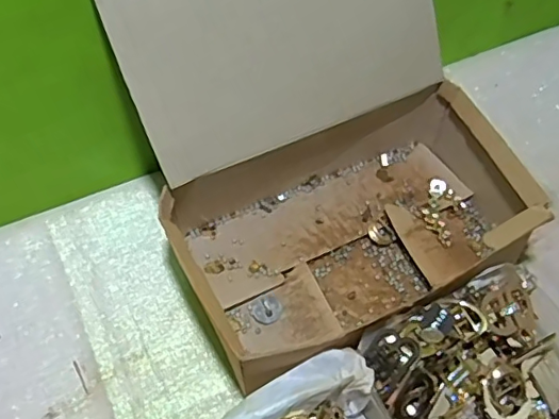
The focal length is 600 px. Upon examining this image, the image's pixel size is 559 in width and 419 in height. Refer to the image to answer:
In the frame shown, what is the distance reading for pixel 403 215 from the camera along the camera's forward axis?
0.634 meters

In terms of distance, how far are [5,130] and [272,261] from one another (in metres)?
0.283

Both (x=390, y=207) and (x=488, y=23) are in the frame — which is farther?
(x=488, y=23)

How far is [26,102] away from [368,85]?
12.99 inches

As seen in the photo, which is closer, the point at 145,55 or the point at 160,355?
the point at 145,55

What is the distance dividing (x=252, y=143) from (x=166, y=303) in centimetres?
18.3

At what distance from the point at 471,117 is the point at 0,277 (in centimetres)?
50.7

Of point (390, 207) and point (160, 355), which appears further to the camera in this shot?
point (390, 207)

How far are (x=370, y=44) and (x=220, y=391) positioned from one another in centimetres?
36.9

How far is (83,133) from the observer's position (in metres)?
0.624

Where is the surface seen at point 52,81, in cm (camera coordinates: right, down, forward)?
(-20.5, -11.7, 56.1)

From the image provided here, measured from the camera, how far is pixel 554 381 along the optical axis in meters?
0.518

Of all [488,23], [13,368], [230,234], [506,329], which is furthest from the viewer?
[488,23]

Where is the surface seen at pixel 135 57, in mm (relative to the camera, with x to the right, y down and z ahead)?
(-121, -129, 518)

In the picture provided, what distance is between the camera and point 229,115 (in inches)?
22.42

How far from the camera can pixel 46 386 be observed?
563mm

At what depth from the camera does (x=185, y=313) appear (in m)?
0.597

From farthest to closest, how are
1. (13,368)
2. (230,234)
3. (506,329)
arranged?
(230,234) > (13,368) > (506,329)

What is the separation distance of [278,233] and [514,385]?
0.914ft

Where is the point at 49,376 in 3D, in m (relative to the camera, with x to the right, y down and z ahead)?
(-0.211, 0.155, 0.568)

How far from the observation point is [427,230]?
0.620m

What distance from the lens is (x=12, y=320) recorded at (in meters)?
0.599

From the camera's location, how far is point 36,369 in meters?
0.572
